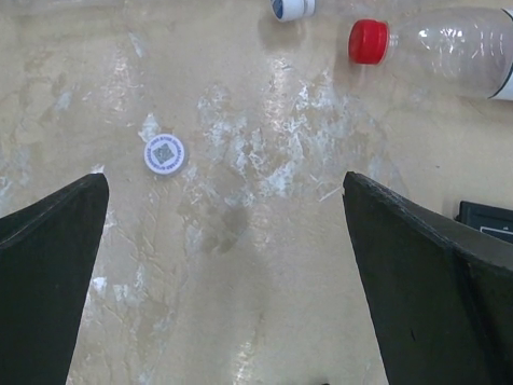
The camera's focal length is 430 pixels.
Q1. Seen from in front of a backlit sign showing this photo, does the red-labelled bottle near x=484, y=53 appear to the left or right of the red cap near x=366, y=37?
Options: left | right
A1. right

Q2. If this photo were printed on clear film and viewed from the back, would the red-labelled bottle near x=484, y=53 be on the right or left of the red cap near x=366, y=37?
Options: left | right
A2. left

